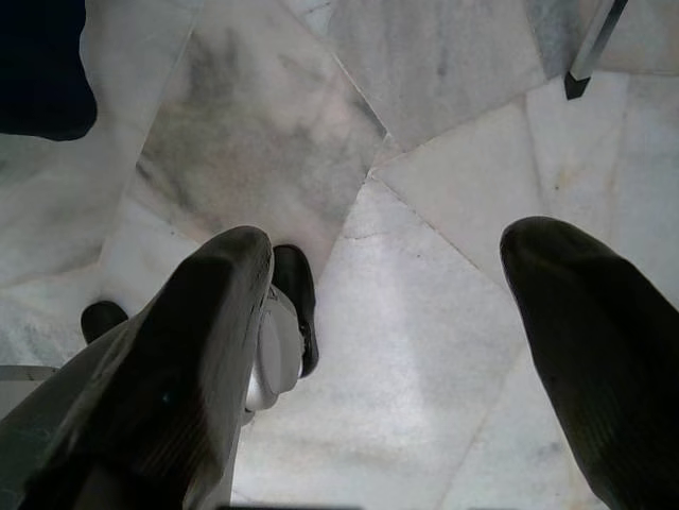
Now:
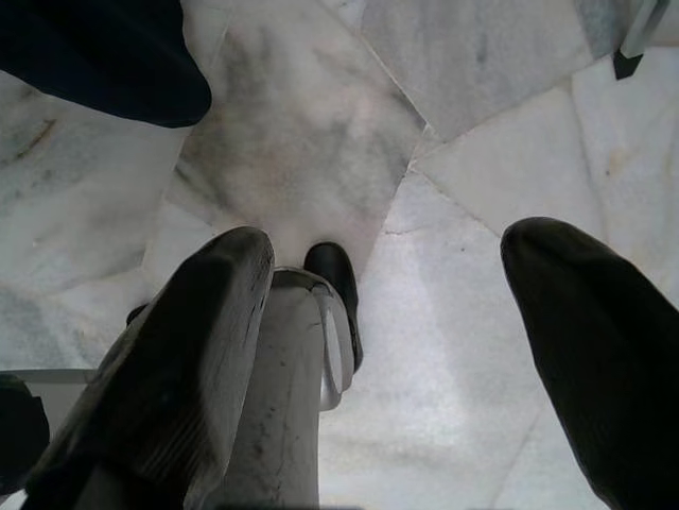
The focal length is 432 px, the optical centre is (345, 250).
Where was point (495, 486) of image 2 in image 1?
[443, 485]
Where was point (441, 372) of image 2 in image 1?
[395, 374]
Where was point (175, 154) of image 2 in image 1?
[137, 151]
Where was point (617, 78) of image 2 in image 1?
[568, 98]
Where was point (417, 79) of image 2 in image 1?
[379, 88]
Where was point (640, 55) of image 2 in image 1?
[588, 78]
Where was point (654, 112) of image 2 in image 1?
[600, 132]
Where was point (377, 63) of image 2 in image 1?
[341, 71]
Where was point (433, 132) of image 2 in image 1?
[393, 141]
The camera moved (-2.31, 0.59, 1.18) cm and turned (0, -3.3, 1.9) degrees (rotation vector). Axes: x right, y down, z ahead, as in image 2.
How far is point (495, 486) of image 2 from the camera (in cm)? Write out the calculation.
In image 1: (443, 485)
Lens distortion: small
With the camera's turn undone = (443, 485) rotated by (0, 3.3, -1.9) degrees = (477, 485)
Disparity in x = 477 - 495 = -18 px
Pixels from centre = 477 - 345 = 132 px
Depth = (focal length · move right - pixels from centre · move ahead) / disparity = (432 · (-2.31) - 132 · 1.18) / (-18) = (-997.92 - 155.76) / (-18) = -1153.68 / (-18) = 64.1 cm
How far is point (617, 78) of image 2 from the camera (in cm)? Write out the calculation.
In image 1: (568, 98)
Lens distortion: small
With the camera's turn undone = (568, 98) rotated by (0, 3.3, -1.9) degrees = (595, 85)
Disparity in x = 595 - 617 = -22 px
Pixels from centre = 595 - 345 = 250 px
Depth = (focal length · move right - pixels from centre · move ahead) / disparity = (432 · (-2.31) - 250 · 1.18) / (-22) = (-997.92 - 295) / (-22) = -1292.92 / (-22) = 58.8 cm
